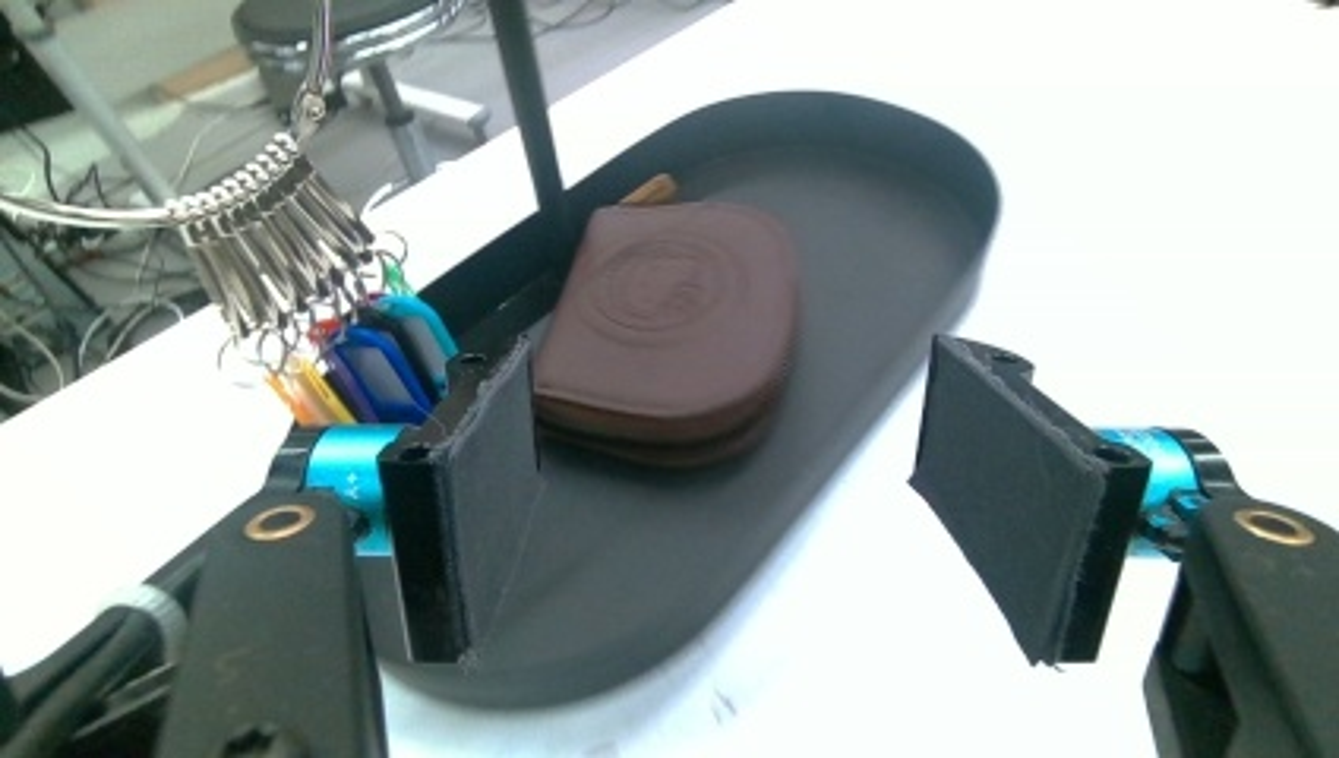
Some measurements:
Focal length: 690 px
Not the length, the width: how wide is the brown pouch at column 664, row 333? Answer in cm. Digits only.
8.2
